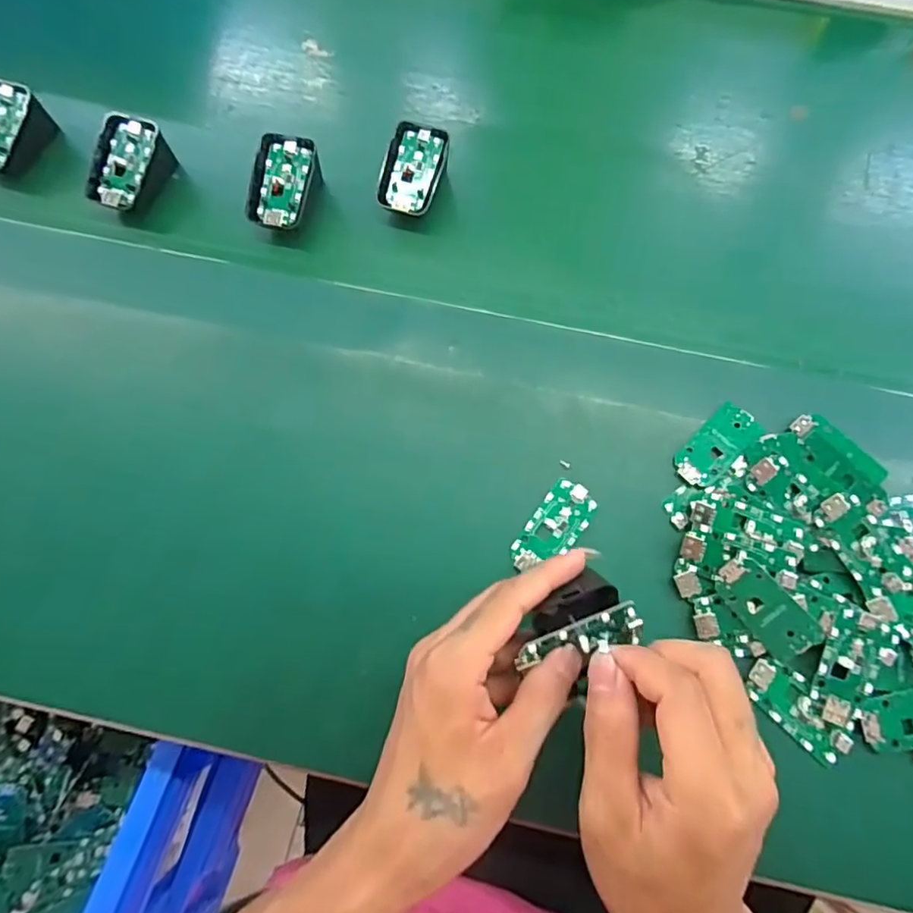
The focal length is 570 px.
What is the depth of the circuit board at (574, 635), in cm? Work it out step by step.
Edge pixels: (515, 662), (641, 619)
True span ≈ 6.4 cm
Span in pixels = √((641 − 515)² + (662 − 619)²) = 133 px
Depth = focal length × true span / span in pixels = 570 × 6.4 / 133 = 27.4 cm
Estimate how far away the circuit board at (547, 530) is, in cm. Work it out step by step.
Edge pixels: (580, 483), (517, 571)
True span ≈ 6.8 cm
Span in pixels = √((580 − 517)² + (571 − 483)²) = 108 px
Depth = focal length × true span / span in pixels = 570 × 6.8 / 108 = 35.9 cm
